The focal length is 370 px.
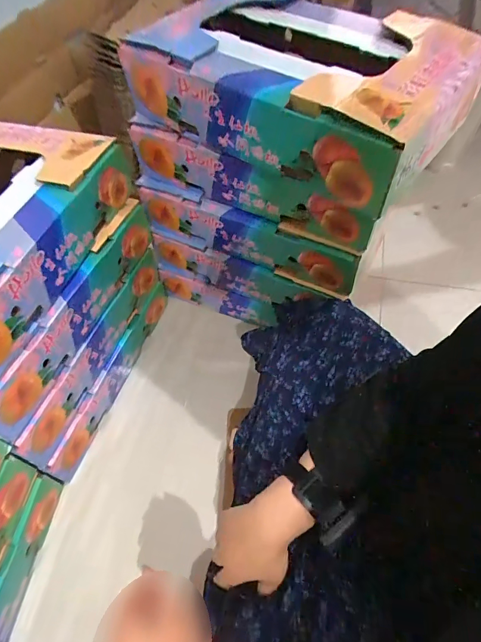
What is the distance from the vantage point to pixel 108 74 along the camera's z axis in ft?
2.747

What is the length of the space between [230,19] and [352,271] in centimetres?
38.5

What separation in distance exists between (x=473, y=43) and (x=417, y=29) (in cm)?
6.5

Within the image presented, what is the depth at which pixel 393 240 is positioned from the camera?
918 millimetres

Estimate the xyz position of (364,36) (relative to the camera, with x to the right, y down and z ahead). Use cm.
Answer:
(15.6, -35.9, 47.0)

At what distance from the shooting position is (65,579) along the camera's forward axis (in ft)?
1.917

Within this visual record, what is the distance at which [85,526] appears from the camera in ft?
2.058

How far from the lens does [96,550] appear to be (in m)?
0.609

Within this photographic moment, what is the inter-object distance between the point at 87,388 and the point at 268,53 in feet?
1.812

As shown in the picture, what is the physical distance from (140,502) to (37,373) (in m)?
0.301

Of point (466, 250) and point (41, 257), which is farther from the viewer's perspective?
point (466, 250)

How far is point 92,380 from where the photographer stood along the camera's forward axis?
0.635m

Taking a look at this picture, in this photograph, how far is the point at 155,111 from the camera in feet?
1.755

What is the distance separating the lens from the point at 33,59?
34.71 inches

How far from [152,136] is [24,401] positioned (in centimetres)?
41.6

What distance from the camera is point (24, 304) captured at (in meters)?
0.456

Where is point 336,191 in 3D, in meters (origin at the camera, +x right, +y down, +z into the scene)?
(0.113, -0.152, 0.438)

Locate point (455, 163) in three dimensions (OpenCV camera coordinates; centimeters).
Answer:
(58.4, -42.7, 100.6)

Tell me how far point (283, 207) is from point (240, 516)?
0.408 metres

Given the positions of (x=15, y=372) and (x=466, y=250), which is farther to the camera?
(x=466, y=250)

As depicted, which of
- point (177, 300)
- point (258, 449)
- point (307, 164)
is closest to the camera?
point (307, 164)

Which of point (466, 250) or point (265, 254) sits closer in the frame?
point (265, 254)

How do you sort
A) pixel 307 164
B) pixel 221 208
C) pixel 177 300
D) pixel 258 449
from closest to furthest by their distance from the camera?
pixel 307 164, pixel 258 449, pixel 221 208, pixel 177 300
